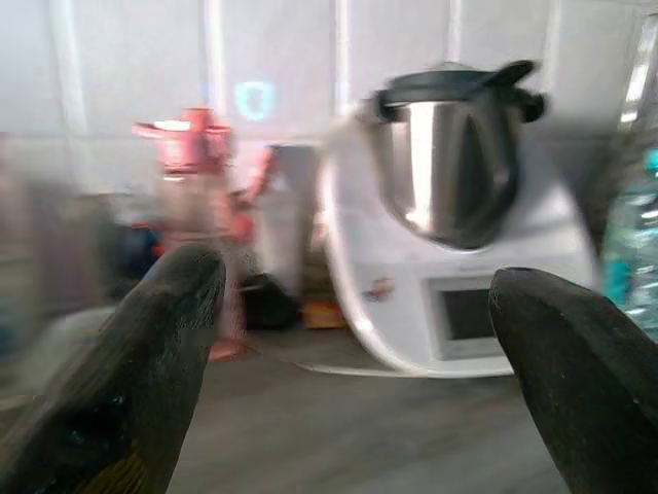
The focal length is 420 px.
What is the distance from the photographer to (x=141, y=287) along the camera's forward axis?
0.242 feet

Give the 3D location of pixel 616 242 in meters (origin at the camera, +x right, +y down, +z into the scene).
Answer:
(0.250, -0.001, 0.363)

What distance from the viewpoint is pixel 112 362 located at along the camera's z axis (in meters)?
0.059

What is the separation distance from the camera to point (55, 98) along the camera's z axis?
521 mm

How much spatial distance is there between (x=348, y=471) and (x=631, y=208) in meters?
0.313

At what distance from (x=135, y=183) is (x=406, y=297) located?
0.390 metres

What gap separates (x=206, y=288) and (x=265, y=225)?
1.523 ft

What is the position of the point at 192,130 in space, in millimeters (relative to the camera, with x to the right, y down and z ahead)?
(-135, -110, 402)

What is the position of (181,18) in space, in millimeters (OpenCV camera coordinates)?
(-198, -296, 544)

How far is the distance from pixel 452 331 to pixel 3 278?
41.2cm

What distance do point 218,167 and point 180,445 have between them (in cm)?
38.1

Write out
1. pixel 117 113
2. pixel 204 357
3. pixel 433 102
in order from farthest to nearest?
pixel 117 113 > pixel 433 102 > pixel 204 357

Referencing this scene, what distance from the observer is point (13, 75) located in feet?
1.657

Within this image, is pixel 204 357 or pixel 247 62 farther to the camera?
pixel 247 62

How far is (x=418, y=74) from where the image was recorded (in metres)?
0.418

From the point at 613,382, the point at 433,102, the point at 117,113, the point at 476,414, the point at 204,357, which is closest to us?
the point at 613,382

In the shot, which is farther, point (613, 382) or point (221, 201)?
point (221, 201)

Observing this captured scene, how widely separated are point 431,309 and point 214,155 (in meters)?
0.264

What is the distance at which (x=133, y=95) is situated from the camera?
0.545m

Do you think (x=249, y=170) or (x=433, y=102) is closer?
(x=433, y=102)

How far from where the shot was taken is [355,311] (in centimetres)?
40.2

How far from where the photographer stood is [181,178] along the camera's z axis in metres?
0.408

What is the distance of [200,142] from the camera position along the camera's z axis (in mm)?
405
